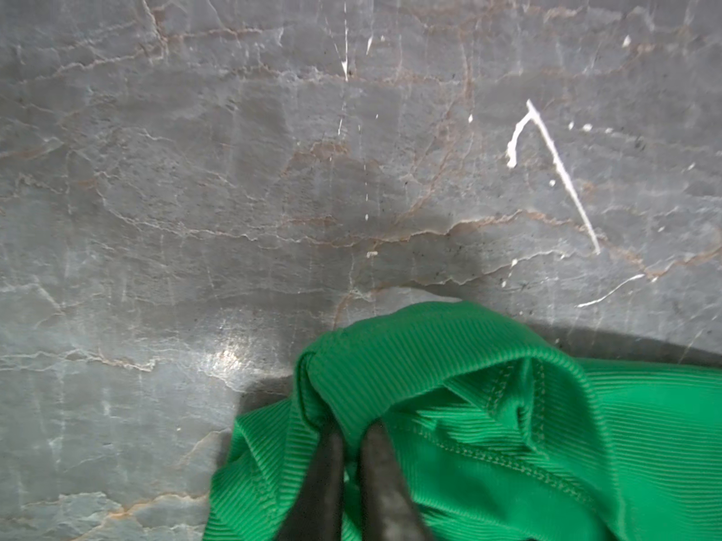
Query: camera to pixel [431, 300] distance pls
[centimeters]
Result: 13.3 cm
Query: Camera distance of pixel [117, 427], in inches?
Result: 5.0 in
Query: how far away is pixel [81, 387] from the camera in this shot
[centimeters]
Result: 12.3 cm
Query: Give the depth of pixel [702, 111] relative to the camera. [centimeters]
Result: 13.3 cm
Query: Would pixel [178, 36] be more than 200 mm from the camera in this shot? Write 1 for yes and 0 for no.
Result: 0
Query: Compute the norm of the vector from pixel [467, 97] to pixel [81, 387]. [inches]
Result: 7.6 in
